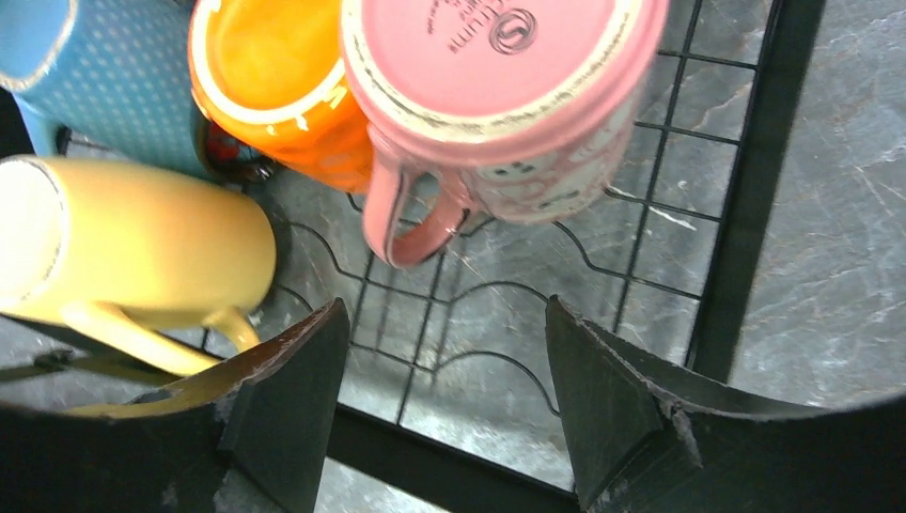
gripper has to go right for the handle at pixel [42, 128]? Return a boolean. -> false
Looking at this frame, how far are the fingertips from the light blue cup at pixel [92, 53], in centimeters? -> About 16.6 cm from the light blue cup at pixel [92, 53].
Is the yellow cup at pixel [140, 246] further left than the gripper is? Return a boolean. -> true
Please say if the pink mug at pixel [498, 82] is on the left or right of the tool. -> Right!
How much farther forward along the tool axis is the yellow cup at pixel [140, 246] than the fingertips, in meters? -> About 0.038 m along the axis.
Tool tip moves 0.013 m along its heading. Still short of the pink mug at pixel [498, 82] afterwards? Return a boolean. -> true
